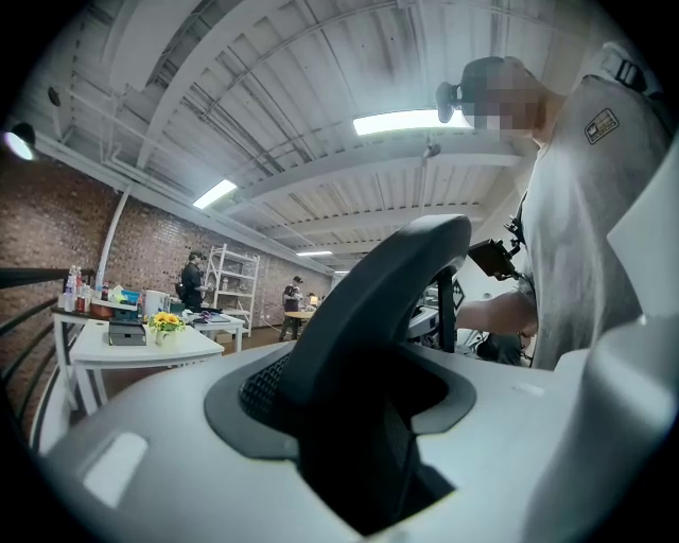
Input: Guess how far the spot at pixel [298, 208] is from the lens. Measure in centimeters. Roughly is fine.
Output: 337 centimeters
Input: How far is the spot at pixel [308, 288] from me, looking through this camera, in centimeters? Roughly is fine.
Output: 622 centimeters
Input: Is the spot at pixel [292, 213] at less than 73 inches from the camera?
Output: No
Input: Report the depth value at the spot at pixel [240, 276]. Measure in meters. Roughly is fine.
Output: 3.42 meters
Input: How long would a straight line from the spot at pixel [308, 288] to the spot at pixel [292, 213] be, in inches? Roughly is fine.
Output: 133 inches
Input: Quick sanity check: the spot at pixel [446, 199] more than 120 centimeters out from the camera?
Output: Yes
